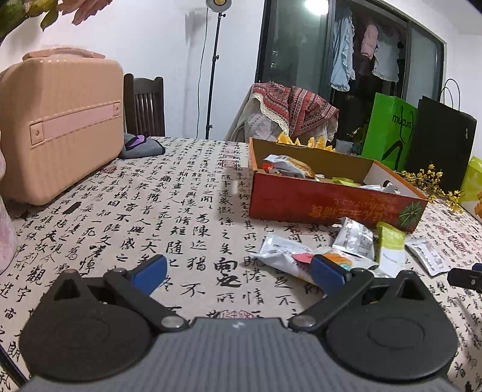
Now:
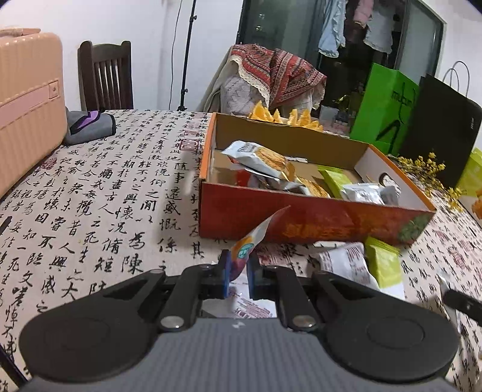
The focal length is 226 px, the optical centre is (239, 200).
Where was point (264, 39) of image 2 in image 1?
[279, 76]
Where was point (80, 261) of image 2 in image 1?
[157, 229]
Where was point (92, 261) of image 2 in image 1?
[168, 229]
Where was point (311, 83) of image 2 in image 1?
[325, 117]
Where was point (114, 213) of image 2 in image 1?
[180, 202]
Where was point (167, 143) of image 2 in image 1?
[211, 162]
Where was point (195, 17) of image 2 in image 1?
[217, 57]
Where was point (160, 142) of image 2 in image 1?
[205, 161]
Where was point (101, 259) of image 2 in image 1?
[175, 227]
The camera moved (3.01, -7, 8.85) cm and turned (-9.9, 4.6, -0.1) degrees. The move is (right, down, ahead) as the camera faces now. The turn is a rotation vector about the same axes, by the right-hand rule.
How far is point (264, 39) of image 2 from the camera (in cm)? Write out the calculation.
In image 1: (279, 76)
Lens distortion: too large to triangulate
Depth ≈ 156.8 cm
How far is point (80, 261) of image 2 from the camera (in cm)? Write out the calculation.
In image 1: (157, 229)
Lens distortion: too large to triangulate
Depth ≈ 17.6 cm
